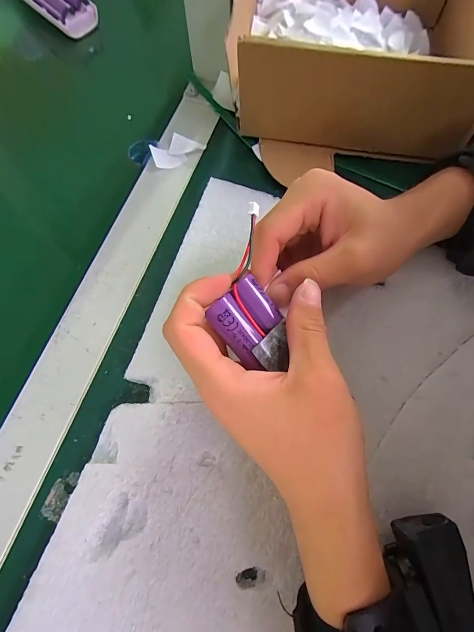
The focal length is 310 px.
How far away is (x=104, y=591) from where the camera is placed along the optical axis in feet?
0.505

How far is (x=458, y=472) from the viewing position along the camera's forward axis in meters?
0.175

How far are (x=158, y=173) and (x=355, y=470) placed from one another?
283mm

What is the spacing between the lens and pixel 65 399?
216 millimetres

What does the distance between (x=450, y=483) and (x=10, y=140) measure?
0.834 m

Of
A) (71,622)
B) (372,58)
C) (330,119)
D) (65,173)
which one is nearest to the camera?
(71,622)

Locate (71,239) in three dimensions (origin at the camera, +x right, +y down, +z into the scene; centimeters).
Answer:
(-37.0, -15.8, 78.9)

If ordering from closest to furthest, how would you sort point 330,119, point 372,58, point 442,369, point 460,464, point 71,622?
point 71,622 → point 460,464 → point 442,369 → point 372,58 → point 330,119

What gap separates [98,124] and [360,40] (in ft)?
1.567

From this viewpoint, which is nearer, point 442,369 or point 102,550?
point 102,550

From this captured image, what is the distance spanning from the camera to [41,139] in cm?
66.5

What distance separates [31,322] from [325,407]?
870 millimetres

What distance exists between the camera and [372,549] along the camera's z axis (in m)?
0.113

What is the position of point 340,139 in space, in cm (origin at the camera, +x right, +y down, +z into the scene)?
(9.4, -14.9, 30.0)

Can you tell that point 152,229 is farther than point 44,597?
Yes

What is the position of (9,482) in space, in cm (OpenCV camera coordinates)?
(-14.2, 10.8, 19.3)

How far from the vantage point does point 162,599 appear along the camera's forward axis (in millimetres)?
151

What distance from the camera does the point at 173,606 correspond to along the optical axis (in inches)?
5.88

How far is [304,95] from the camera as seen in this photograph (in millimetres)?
274

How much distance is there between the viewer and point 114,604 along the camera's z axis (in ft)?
0.495

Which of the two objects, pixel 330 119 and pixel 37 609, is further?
pixel 330 119

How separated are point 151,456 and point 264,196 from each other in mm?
216

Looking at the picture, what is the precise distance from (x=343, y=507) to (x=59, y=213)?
2.666 ft
